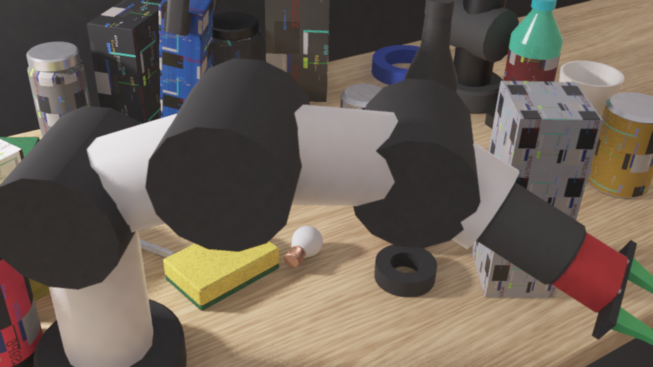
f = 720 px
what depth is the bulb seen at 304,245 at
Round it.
74 centimeters

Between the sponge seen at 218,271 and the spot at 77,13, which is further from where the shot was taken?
The spot at 77,13

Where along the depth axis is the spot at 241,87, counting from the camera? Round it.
47 centimeters

